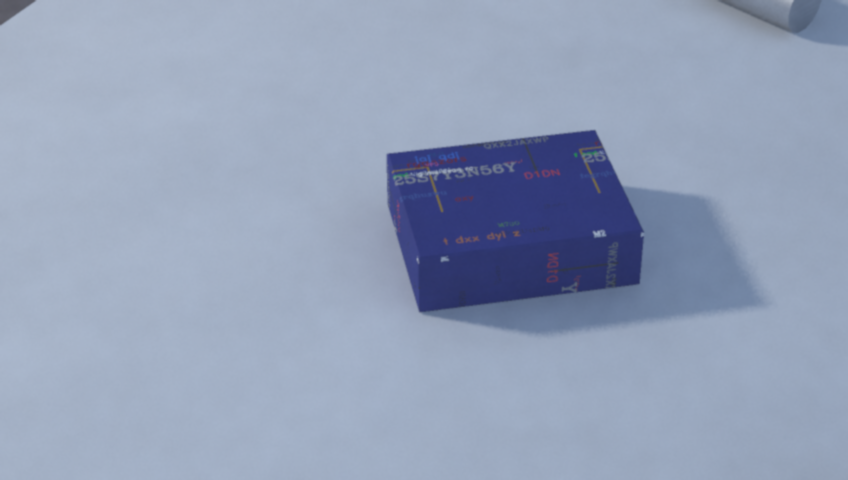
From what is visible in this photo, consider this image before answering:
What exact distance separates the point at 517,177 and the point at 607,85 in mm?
120

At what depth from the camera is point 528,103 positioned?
0.777 m

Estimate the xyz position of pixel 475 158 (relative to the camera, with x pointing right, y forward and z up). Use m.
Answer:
(0.020, 0.697, 0.032)

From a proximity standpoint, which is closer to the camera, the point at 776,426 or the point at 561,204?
the point at 776,426

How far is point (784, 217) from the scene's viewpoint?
0.709 m

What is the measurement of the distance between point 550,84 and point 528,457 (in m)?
0.238

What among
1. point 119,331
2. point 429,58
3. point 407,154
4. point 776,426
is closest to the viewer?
point 776,426

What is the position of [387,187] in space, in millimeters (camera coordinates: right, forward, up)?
(-15, 710, 21)

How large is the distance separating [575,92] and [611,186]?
0.112m

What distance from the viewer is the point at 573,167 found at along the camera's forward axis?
0.692m

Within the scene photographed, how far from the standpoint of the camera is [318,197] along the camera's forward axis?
722 mm

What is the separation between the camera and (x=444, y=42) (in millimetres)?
819

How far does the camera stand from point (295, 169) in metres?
0.738

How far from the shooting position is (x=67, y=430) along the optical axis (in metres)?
0.614

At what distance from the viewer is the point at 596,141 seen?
706mm

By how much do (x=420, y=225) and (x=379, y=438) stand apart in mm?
92
